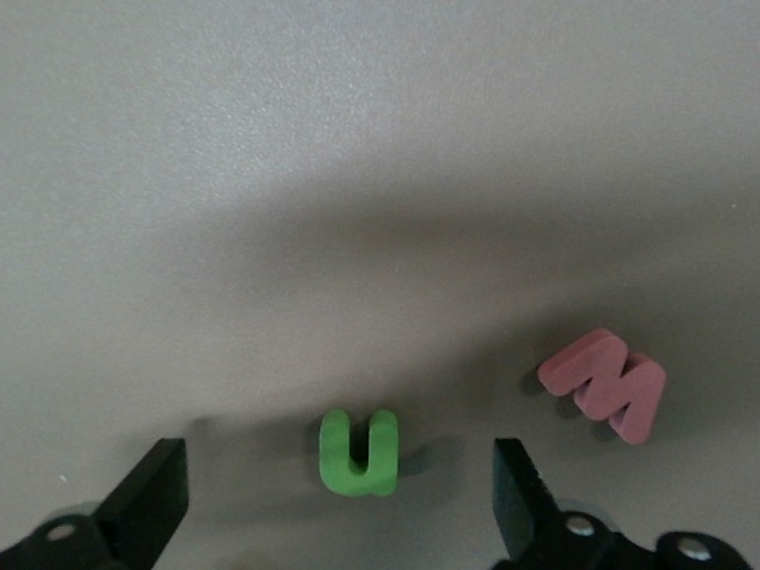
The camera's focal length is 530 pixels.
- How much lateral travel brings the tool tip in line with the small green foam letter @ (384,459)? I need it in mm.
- right: 13 millimetres
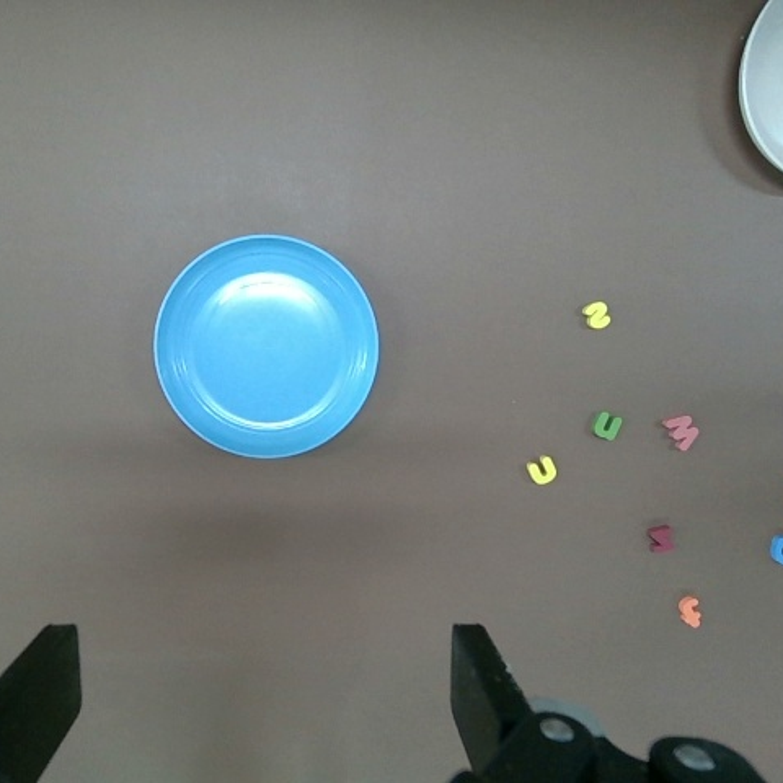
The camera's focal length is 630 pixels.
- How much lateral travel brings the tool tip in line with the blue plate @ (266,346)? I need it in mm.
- left: 27 millimetres
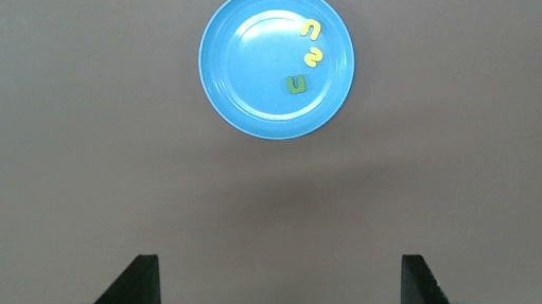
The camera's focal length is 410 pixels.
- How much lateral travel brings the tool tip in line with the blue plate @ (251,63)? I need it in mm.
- left: 64 millimetres
